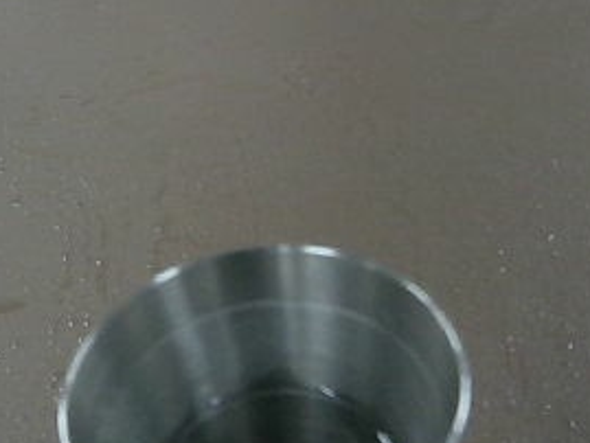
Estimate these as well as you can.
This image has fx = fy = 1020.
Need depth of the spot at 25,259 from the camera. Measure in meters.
I'd estimate 0.319 m.
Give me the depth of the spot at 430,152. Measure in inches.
Around 13.5 in.
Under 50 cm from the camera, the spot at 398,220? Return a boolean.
true
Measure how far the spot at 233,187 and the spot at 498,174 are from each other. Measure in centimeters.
Approximately 8.6 cm.
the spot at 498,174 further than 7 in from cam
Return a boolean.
true
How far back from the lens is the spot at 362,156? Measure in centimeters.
It's 34.5 cm away.
